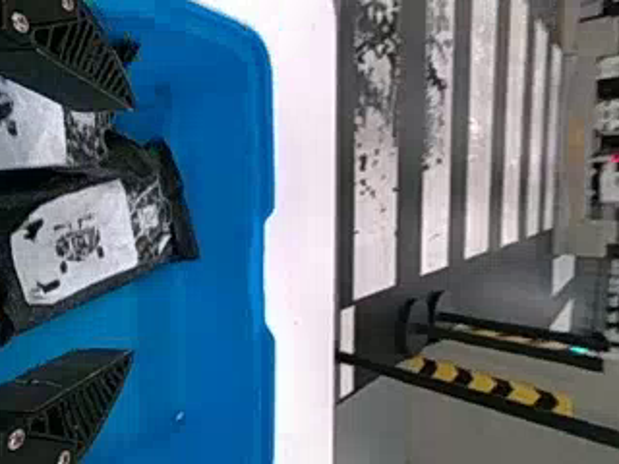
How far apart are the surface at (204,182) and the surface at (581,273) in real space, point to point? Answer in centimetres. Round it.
915cm.
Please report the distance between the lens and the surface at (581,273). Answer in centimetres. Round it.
789cm.
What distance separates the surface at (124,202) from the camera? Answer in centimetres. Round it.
24cm.
